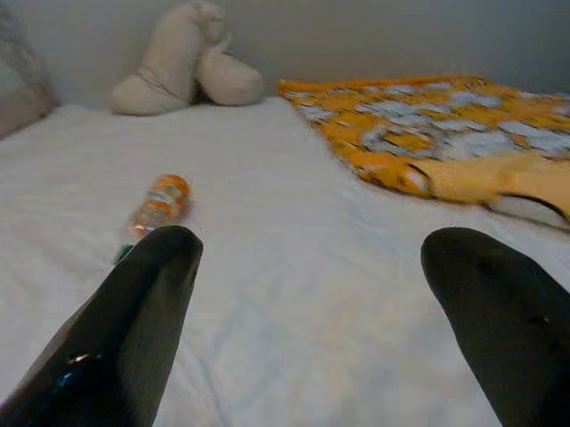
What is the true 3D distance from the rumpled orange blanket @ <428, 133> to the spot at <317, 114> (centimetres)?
30.4 centimetres
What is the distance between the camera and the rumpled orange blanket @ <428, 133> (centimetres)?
75.2 centimetres
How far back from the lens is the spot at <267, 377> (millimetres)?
277 millimetres
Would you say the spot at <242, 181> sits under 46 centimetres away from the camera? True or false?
False
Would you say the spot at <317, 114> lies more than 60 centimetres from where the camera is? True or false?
True
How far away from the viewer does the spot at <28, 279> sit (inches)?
15.4 inches
